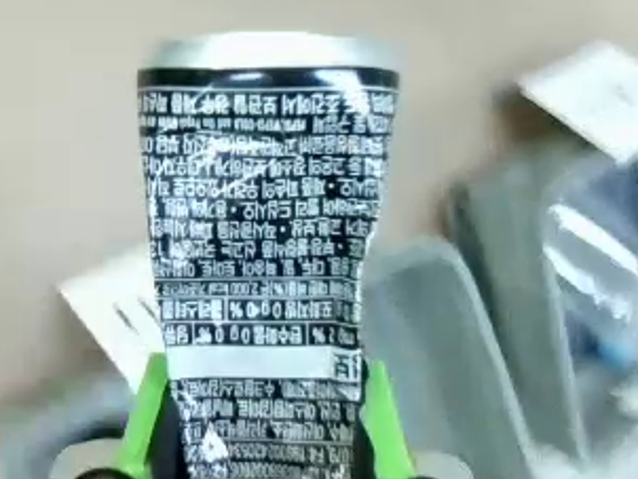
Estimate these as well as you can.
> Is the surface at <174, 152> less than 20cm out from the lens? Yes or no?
Yes.
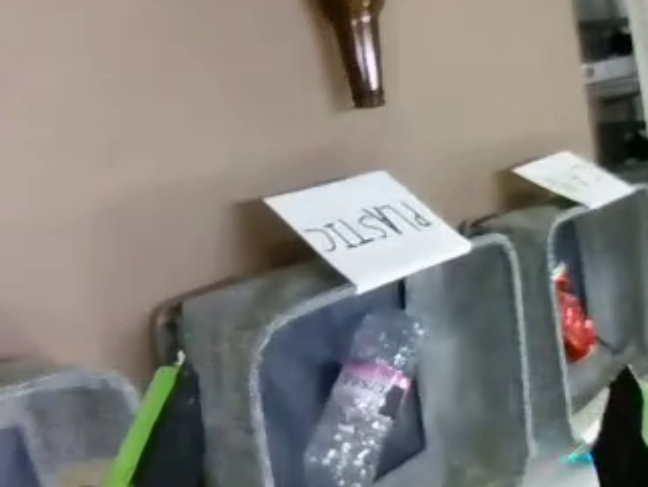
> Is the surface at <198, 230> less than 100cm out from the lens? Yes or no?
Yes.
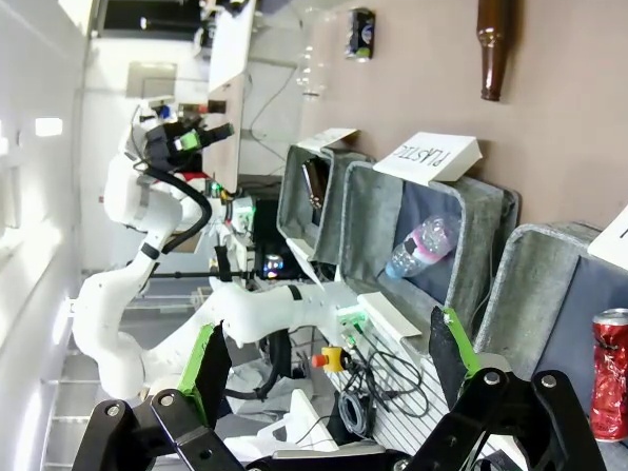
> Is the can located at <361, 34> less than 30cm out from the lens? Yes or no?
No.
